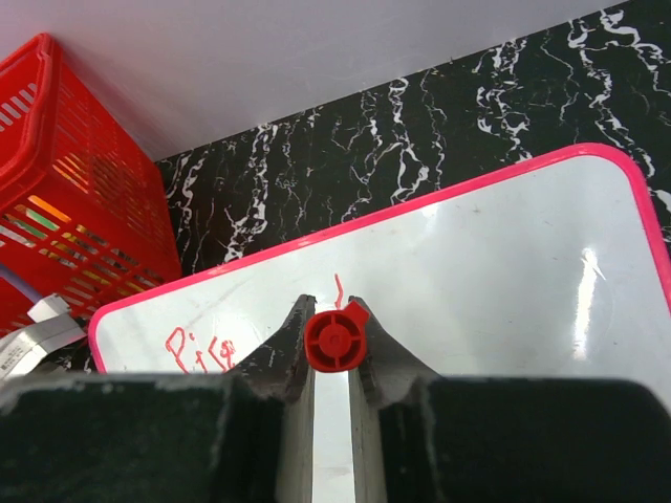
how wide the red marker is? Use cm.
1.4
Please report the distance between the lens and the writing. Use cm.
26.1
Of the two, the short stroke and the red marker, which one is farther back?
short stroke
